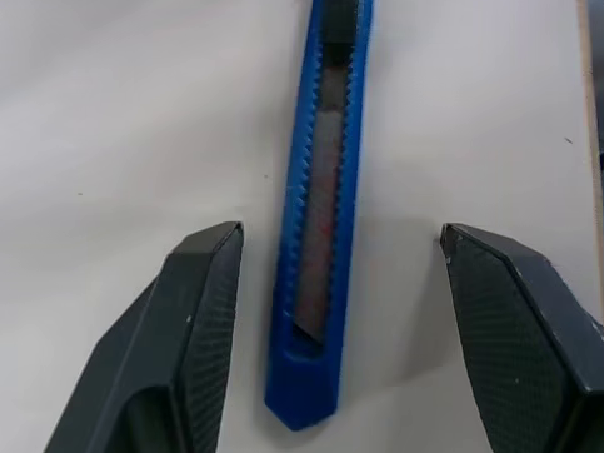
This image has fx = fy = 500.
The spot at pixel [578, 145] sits 10cm from the camera.
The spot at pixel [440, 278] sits 10cm from the camera.
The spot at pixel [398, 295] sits 10cm from the camera.
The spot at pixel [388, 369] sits 9cm from the camera.
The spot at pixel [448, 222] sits 10cm from the camera.
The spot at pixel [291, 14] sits 11cm from the camera.
